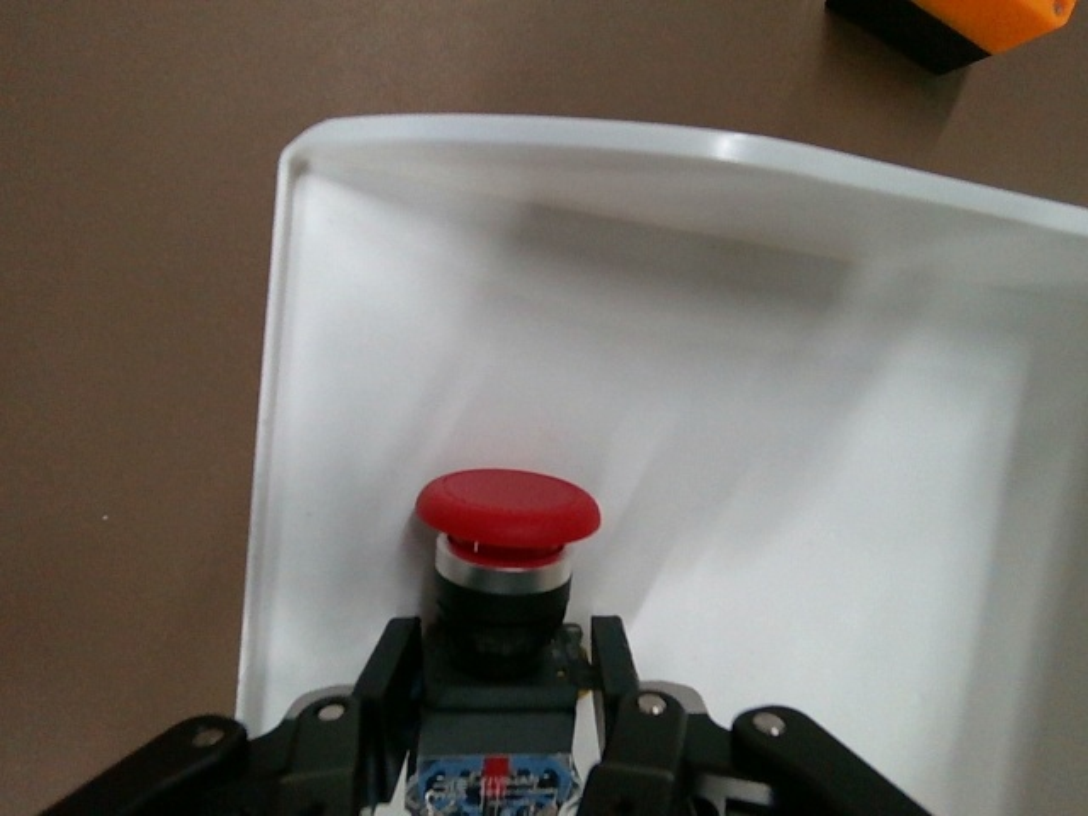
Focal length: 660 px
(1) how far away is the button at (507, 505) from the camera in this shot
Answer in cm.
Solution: 13.2 centimeters
